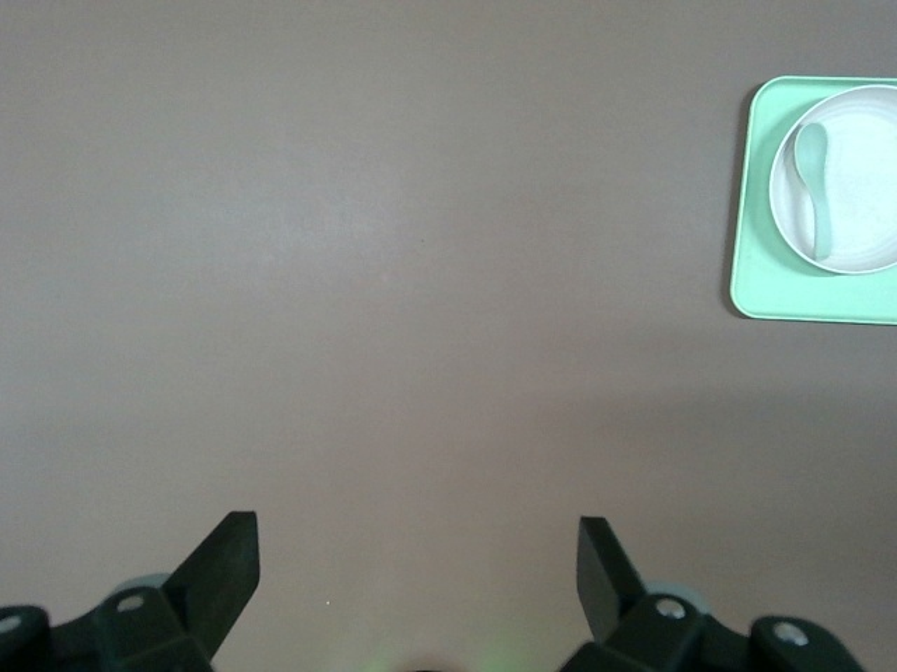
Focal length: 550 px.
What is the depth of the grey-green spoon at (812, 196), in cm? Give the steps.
Physical size ≈ 15.1 cm
Edge pixels: (810, 123), (815, 259)
Apparent size = sqrt((815 - 810)^2 + (259 - 123)^2) = 136 px
Distance from the camera = focal length * physical size / apparent size = 550 * 15.1 / 136 = 61.1 cm
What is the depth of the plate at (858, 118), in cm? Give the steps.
Physical size ≈ 19.4 cm
Edge pixels: (833, 95), (833, 272)
Apparent size = 272 - 95 = 177 px
Distance from the camera = focal length * physical size / apparent size = 550 * 19.4 / 177 = 60.3 cm
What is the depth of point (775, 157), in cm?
60.3
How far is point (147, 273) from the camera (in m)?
0.664
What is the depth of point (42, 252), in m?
0.667
